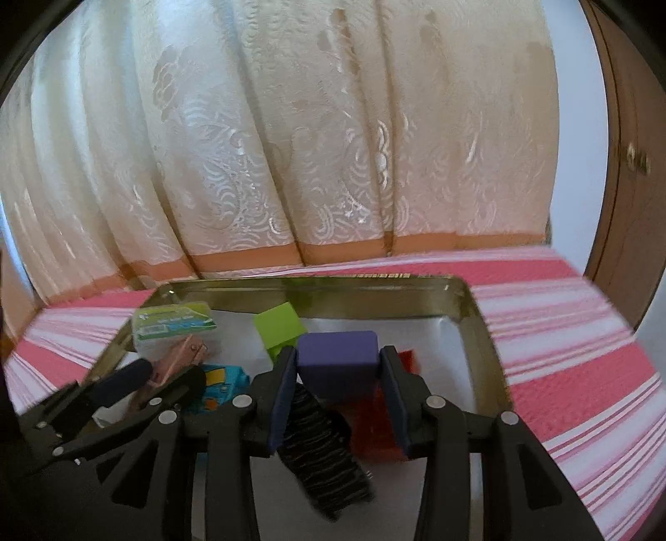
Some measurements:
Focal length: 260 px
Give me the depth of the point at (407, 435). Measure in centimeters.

6.8 centimeters

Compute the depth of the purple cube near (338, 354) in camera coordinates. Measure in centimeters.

11.4 centimeters

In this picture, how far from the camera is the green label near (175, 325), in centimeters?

17.9 centimeters

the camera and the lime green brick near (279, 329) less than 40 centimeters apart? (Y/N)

Y

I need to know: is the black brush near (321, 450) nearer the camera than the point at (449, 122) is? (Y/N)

Y

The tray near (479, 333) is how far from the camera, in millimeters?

142 millimeters

